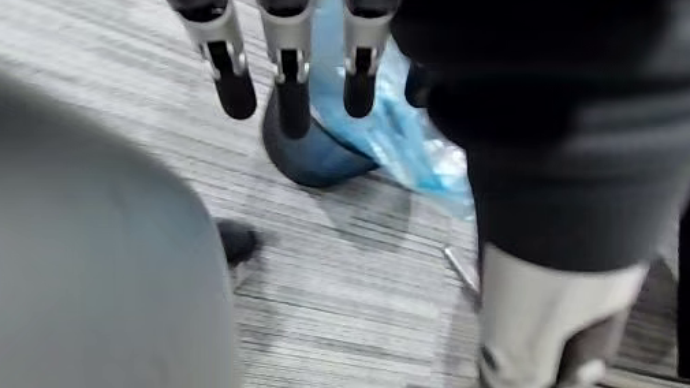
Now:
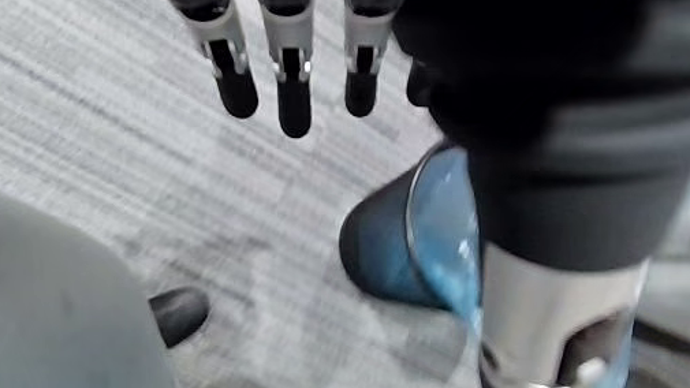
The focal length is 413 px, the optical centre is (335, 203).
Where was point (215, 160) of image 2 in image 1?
[106, 73]
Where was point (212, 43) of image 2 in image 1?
on the gripper
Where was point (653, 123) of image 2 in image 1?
on the gripper
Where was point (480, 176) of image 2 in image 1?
on the gripper
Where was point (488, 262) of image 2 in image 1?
on the gripper
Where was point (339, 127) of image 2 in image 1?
hidden
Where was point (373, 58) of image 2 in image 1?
on the gripper
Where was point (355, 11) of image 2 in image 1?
on the gripper
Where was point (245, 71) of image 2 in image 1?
on the gripper
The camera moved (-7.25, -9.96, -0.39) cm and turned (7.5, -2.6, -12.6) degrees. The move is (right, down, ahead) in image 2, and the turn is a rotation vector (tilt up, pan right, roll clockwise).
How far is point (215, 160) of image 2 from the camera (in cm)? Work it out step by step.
In image 1: (106, 73)
Lens distortion: small
Corrected for the turn = (106, 73) rotated by (-7.5, 2.6, 12.6) degrees = (164, 91)
Disparity in y = 91 − 160 = -69 px
Pixels from centre = 91 − 203 = -112 px
Depth = (focal length × move down − pixels from centre × move ahead) / disparity = (413 × (-9.96) − (-112) × (-0.39)) / (-69) = (-4113.48 − 43.68) / (-69) = -4157.16 / (-69) = 60.2 cm
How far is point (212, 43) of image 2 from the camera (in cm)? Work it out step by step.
In image 1: it moves with the camera, so can't triangulate
Estimated depth ≈ 13.9 cm
